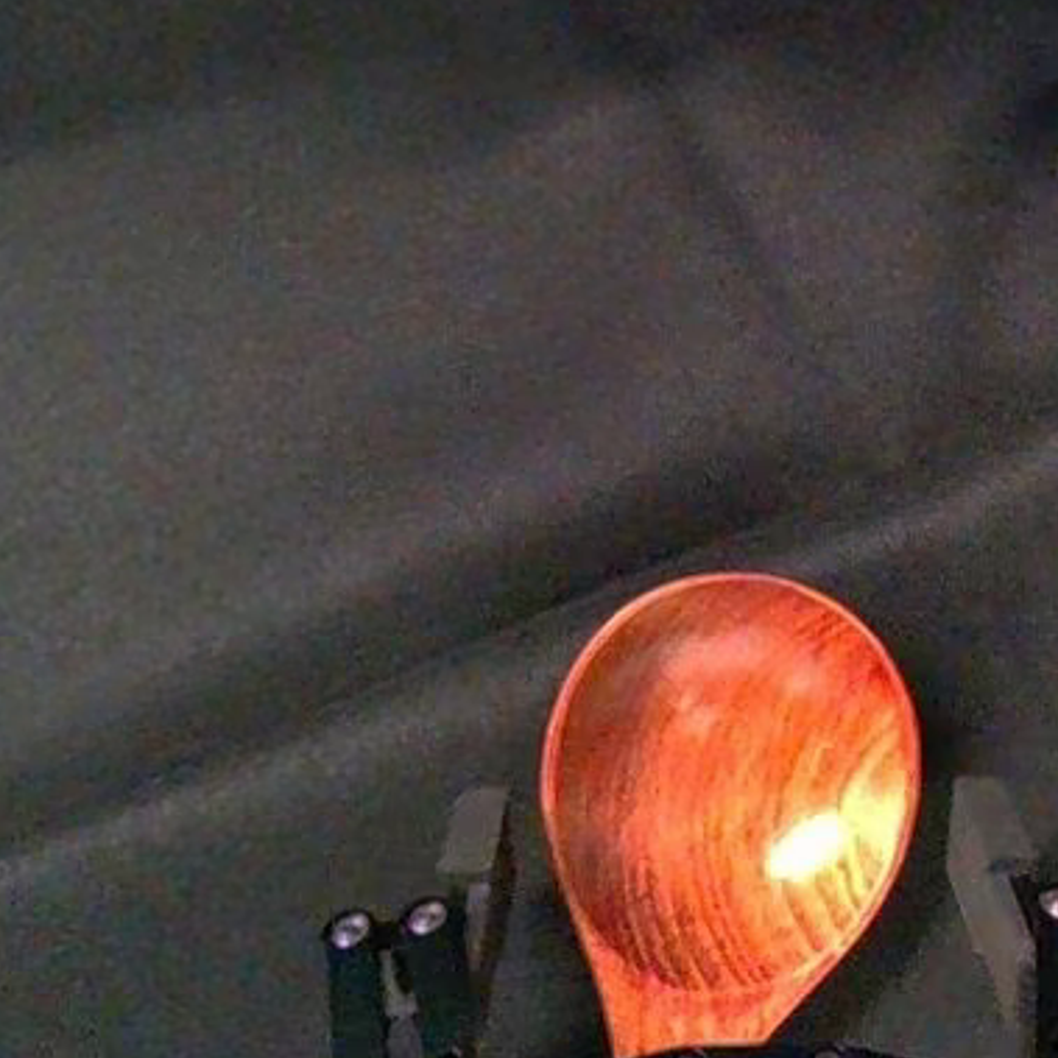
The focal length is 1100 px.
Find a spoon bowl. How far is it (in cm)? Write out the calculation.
Pixel: (729, 794)
Edges: (546, 835), (921, 781)
Size in the image = sqrt((921 - 546)^2 + (835 - 781)^2) = 379 px
Actual size: about 6.3 cm
Distance from the camera = focal length * actual size / size in the image = 1100 * 6.3 / 379 = 18.3 cm
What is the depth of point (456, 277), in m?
0.246
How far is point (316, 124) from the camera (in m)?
0.262
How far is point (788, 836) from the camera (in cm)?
18.4
